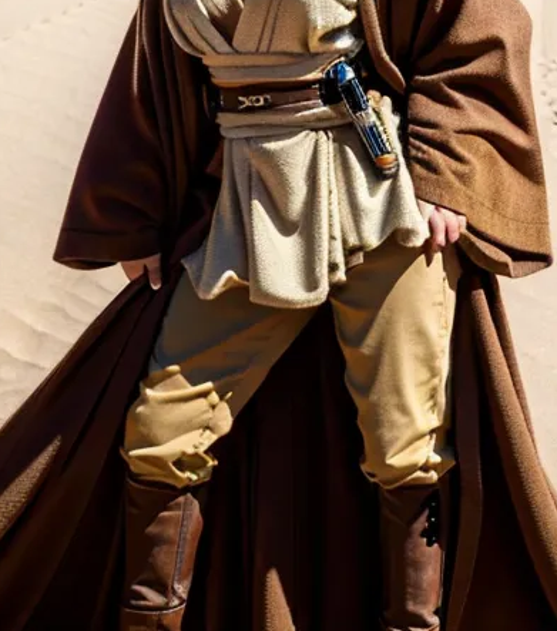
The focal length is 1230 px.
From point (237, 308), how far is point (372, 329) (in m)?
0.28

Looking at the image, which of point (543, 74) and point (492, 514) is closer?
point (492, 514)

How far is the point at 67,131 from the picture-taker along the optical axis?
21.7ft

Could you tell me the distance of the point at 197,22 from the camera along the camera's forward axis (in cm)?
236

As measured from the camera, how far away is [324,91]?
92.6 inches

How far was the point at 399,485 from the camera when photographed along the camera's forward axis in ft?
8.14

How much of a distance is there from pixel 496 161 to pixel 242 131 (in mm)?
509

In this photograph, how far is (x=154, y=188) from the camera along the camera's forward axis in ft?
8.67

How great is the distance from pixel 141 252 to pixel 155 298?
101mm

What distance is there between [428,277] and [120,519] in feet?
2.91

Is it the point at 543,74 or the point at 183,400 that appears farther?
the point at 543,74

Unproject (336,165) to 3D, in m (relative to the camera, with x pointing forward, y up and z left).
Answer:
(2.37, 0.29, -0.11)

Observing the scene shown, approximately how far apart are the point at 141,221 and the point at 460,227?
70 cm

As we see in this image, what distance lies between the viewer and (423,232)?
232cm

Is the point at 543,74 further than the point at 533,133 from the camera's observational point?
Yes

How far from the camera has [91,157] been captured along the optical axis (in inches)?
103

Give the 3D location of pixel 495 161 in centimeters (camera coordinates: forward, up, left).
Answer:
(241, 30, -43)

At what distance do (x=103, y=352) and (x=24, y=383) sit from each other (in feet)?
6.31

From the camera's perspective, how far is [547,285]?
188 inches

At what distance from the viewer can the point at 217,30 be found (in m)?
2.35

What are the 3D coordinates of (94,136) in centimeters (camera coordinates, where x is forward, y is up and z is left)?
(264, 39, 39)
